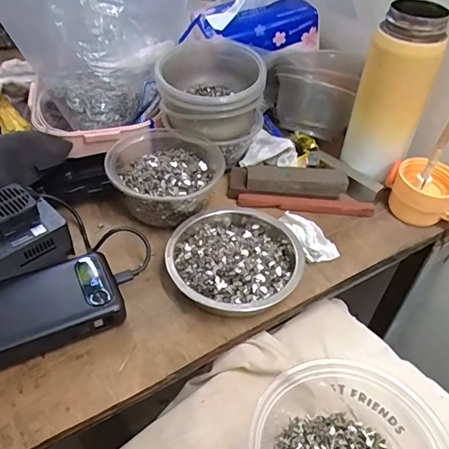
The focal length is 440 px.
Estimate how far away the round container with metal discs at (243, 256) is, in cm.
42.0
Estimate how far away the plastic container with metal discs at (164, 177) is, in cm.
46.7
